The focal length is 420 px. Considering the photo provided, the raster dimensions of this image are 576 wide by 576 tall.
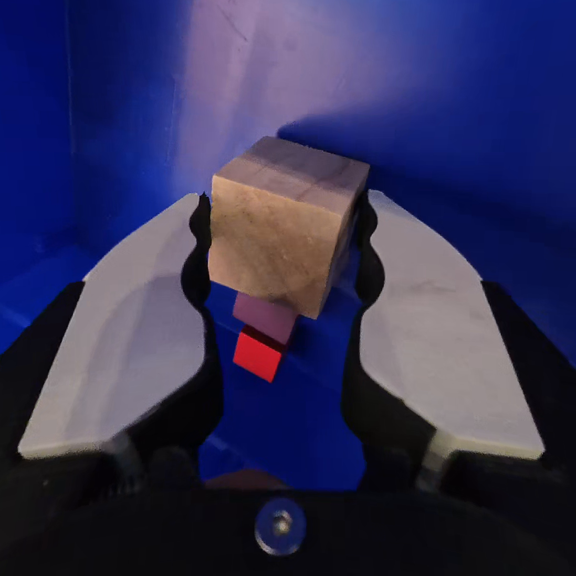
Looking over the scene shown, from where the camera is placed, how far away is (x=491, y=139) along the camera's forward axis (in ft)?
0.398

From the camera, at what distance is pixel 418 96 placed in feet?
0.400

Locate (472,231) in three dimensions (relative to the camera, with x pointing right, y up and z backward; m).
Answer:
(0.062, 0.021, -0.140)

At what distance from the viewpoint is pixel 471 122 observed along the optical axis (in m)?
0.121

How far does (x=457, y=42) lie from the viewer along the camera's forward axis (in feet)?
0.361

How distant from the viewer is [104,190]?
200 millimetres

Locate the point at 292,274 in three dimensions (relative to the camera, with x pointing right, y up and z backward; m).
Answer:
(0.001, 0.006, -0.126)

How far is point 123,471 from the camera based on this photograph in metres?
0.068

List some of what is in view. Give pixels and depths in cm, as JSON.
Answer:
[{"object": "blue bin", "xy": [489, 54], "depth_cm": 10.9}, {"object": "small purple cube", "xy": [265, 320], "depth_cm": 16.3}, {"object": "big wooden cube", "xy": [279, 232], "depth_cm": 11.9}, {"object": "smaller red cube", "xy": [258, 355], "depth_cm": 18.4}]

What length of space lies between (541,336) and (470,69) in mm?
78

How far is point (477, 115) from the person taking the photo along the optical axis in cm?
11.9

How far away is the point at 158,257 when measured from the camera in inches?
3.80
